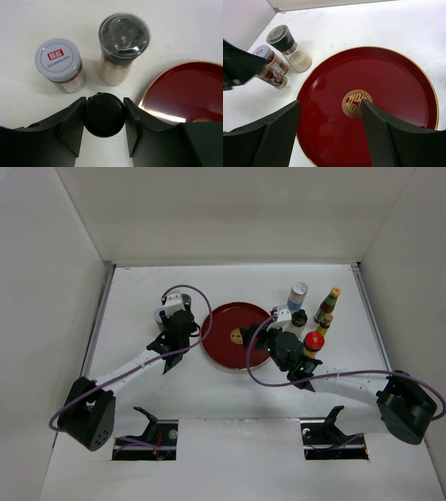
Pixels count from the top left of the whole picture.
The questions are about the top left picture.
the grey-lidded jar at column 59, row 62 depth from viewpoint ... 18.7cm.
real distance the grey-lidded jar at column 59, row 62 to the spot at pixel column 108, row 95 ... 9.7cm.
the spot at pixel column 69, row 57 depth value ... 19.0cm.
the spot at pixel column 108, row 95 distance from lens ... 13.2cm.
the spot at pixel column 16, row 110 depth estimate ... 25.3cm.
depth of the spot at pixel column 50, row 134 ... 6.1cm.
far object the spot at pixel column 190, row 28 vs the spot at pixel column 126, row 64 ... The spot at pixel column 190, row 28.
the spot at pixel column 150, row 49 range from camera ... 31.3cm.
